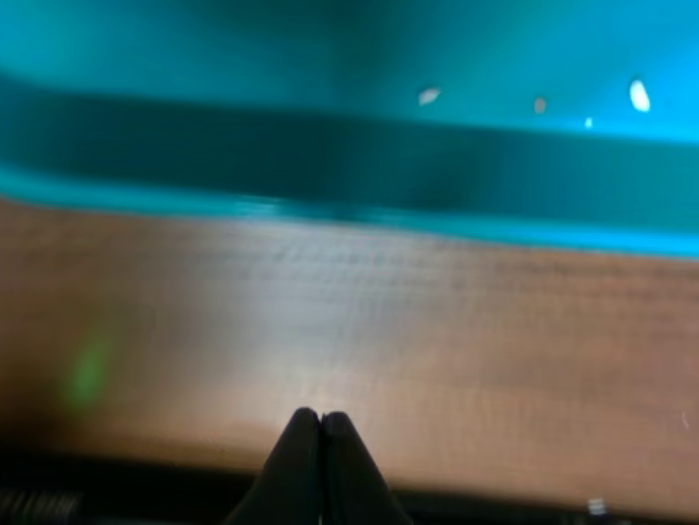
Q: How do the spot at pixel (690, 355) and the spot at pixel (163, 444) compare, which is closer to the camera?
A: The spot at pixel (690, 355)
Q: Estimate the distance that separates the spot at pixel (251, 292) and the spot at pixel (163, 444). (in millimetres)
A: ~105 mm
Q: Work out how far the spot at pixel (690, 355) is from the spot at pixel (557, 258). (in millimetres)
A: ~63 mm
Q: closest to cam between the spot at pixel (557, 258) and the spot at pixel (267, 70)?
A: The spot at pixel (267, 70)
